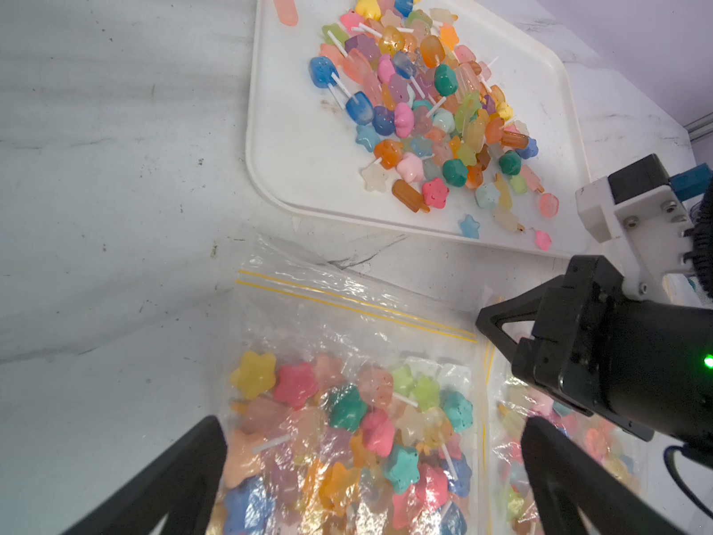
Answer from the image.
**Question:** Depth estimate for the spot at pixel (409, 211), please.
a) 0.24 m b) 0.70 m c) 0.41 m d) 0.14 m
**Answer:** a

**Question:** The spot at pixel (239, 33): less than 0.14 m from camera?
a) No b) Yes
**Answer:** a

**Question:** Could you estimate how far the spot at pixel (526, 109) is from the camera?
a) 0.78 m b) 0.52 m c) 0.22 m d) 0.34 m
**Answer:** d

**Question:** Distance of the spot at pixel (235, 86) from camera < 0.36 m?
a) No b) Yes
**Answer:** b

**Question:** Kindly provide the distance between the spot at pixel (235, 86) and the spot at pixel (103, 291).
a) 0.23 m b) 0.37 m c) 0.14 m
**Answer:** c

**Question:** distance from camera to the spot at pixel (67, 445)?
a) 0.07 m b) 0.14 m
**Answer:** b

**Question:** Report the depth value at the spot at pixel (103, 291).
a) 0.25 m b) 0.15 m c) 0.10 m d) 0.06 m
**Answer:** b

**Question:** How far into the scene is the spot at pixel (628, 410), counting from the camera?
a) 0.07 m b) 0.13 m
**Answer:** b

